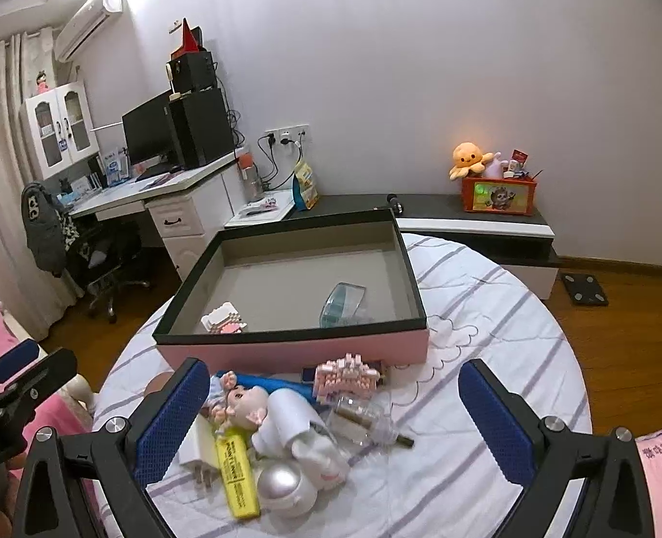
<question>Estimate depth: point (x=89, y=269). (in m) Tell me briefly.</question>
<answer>The depth is 1.400 metres.</answer>
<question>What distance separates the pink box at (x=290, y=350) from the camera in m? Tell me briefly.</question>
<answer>Estimated at 0.263 metres.</answer>
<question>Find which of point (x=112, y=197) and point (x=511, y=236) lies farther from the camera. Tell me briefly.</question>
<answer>Point (x=112, y=197) lies farther out.</answer>
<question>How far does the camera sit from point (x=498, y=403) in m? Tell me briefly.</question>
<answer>Around 0.072 metres.</answer>
